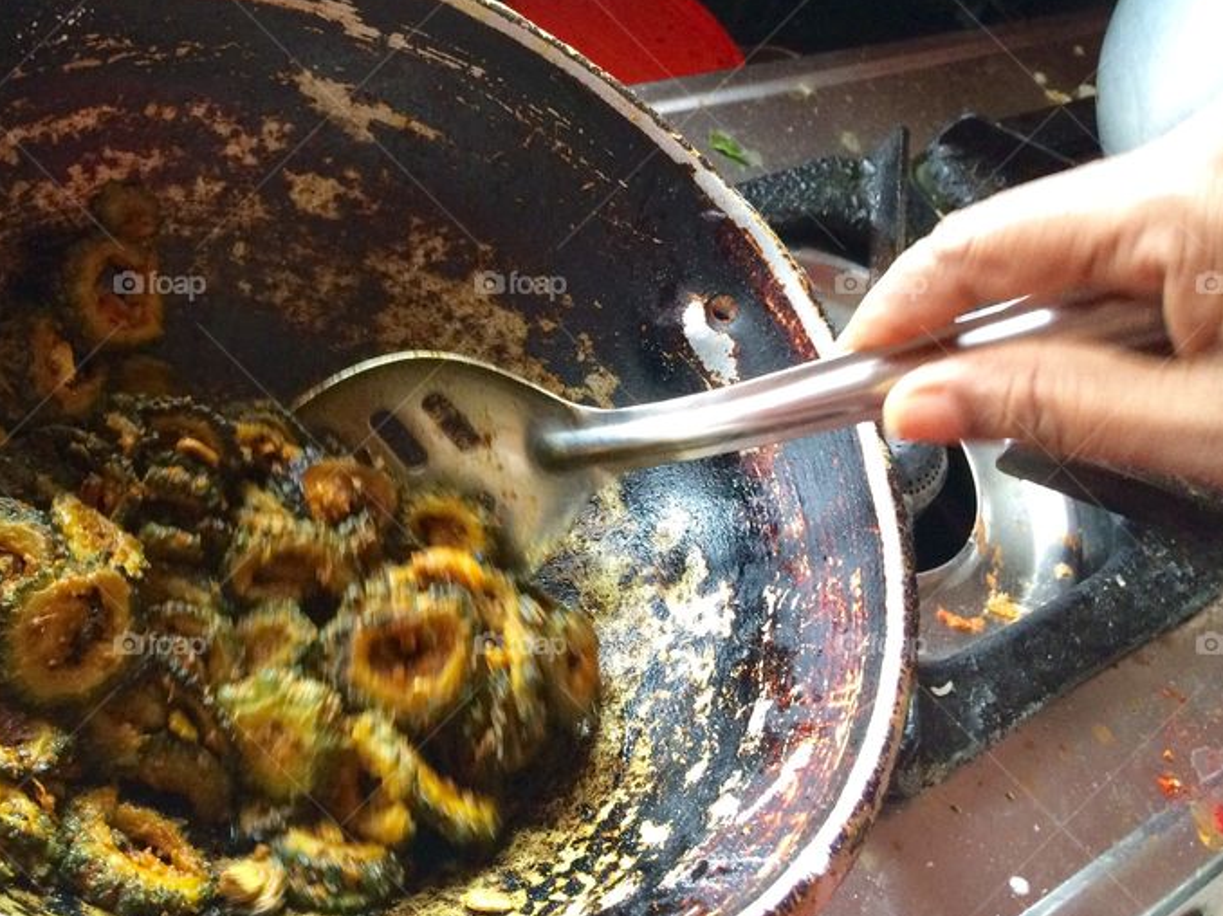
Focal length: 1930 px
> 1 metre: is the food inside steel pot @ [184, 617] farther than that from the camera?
No.
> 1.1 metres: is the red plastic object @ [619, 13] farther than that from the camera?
No.
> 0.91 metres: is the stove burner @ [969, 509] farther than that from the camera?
No.
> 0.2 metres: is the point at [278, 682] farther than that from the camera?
Yes.
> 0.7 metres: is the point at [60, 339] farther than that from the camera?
No.
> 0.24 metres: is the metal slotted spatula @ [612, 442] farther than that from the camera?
Yes.
